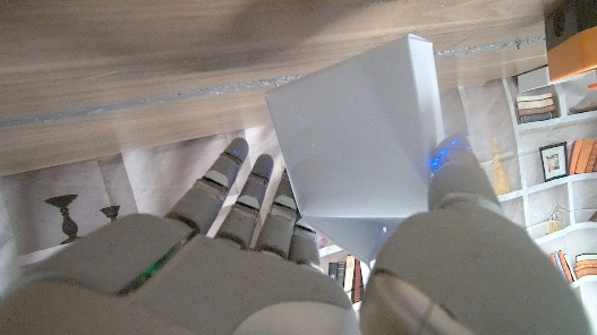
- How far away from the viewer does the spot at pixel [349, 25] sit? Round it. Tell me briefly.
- It's 19 cm away.
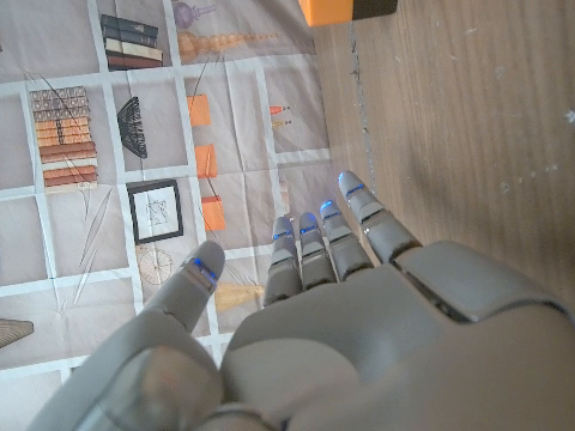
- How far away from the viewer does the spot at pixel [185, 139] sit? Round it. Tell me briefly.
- It's 56 cm away.
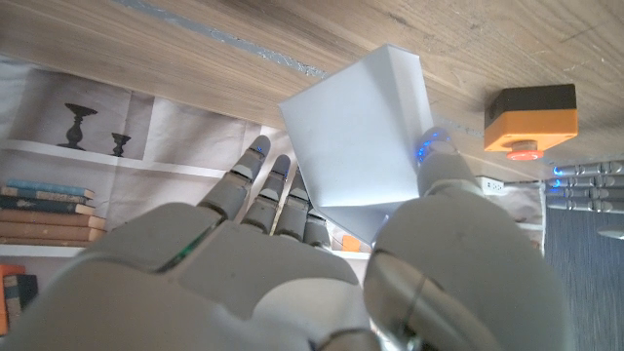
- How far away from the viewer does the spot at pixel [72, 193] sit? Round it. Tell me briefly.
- It's 40 cm away.
